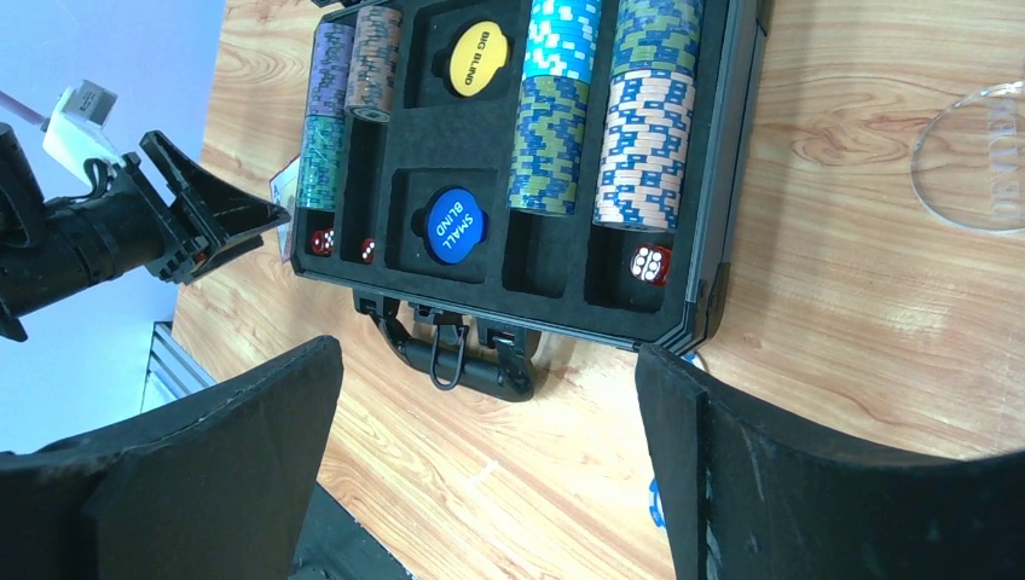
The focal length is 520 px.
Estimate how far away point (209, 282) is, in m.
0.637
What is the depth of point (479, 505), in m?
0.362
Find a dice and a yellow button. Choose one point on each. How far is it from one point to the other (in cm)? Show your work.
Dice: at (653, 256), depth ≈ 24.2 cm
Yellow button: at (481, 47), depth ≈ 32.8 cm
Difference across the image ≈ 16.2 cm
Depth difference = 32.8 − 24.2 = 8.6 cm
Total distance = √(difference across the image² + depth difference²) = √(16.2² + 8.6²) = 18.3 cm
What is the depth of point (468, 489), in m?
0.368
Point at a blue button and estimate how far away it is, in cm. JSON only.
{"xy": [457, 216], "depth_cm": 33.4}
